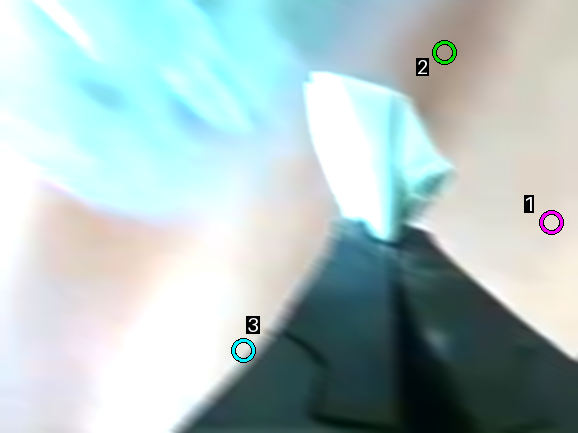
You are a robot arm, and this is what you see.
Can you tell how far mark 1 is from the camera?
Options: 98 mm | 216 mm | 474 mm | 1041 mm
216 mm
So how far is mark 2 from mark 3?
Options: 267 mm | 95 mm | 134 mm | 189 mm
95 mm
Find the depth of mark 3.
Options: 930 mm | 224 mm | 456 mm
224 mm
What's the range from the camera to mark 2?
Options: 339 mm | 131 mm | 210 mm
210 mm
